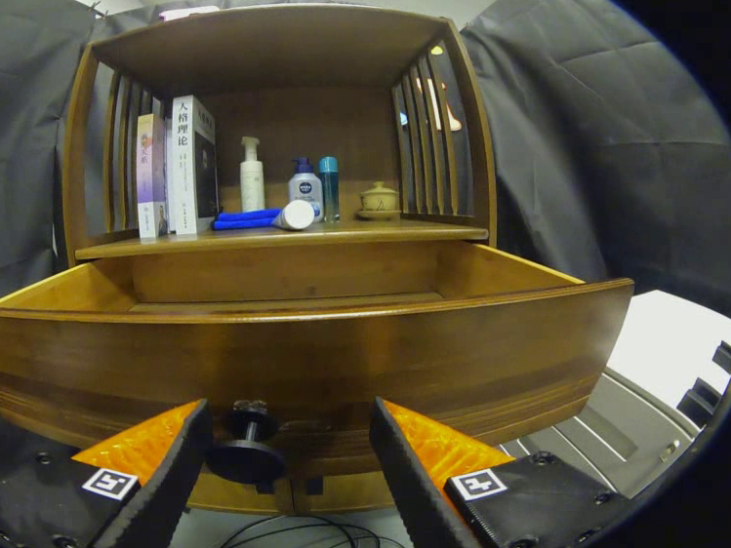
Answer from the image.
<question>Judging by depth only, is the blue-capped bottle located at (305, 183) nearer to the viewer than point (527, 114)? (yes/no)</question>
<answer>yes</answer>
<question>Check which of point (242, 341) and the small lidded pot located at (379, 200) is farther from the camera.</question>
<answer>It would be the small lidded pot located at (379, 200).</answer>
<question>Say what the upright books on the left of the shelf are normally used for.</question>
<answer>They are normally used for reading.</answer>
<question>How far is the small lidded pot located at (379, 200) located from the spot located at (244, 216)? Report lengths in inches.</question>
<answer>I'd say 9.8 inches.</answer>
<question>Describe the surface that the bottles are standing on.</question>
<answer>They are standing on a brown wooden shelf above an open drawer.</answer>
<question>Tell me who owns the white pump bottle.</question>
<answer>Can't tell from the photo.</answer>
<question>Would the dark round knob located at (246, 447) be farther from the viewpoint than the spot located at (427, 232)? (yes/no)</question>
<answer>no</answer>
